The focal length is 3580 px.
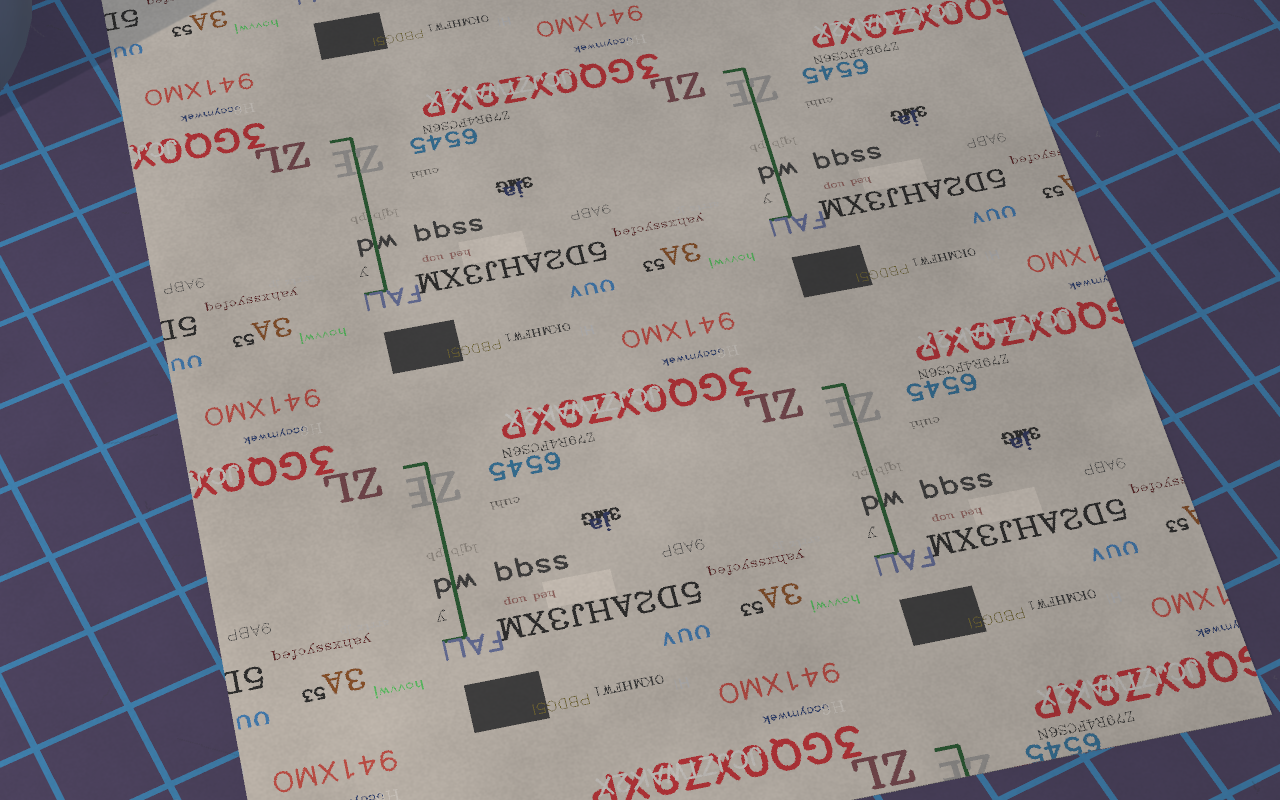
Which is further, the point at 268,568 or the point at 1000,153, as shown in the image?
the point at 1000,153

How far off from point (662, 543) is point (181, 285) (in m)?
0.13

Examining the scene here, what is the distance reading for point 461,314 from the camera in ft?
2.63

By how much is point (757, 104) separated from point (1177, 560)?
15.4 cm

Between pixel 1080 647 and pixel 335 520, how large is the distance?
0.529 ft

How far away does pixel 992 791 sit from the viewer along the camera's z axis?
732 millimetres

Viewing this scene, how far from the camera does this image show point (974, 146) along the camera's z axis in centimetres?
83.0

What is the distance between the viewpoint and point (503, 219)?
0.82m

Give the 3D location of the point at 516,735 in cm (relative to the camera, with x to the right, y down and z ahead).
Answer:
(-2.6, 6.9, 74.0)

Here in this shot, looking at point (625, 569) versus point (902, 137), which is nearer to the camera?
point (625, 569)

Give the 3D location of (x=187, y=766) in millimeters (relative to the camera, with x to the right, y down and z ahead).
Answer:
(-93, 75, 737)

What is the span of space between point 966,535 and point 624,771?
3.66 inches

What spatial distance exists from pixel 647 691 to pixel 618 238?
120 millimetres

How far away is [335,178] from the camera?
0.83 metres

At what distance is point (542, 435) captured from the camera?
2.570 feet

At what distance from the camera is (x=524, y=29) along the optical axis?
2.794 ft

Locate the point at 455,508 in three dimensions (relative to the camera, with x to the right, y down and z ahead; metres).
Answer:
(-0.040, 0.023, 0.773)

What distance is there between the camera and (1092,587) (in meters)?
0.76

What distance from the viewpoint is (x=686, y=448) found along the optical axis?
2.563ft

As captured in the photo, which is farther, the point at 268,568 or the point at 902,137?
the point at 902,137

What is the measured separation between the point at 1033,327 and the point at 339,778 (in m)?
0.19
